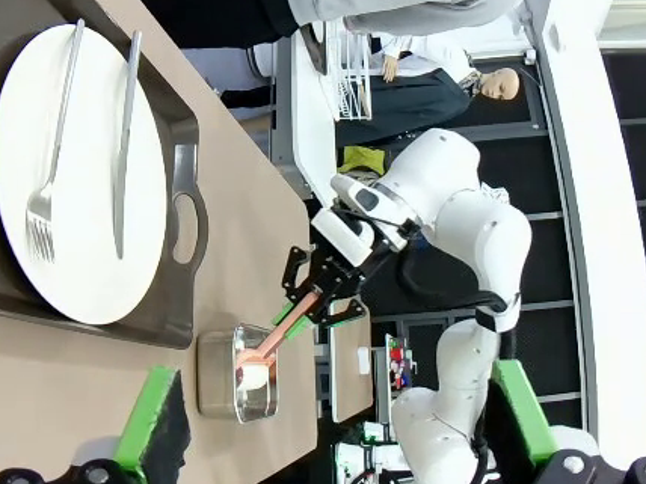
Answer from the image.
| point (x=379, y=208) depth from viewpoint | 0.671 meters |
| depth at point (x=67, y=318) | 0.405 meters |
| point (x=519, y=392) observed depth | 0.124 meters |
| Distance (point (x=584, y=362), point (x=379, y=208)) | 3.570 meters |
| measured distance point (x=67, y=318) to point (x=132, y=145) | 0.190 meters |
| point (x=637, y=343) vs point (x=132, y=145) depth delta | 2.827 meters |
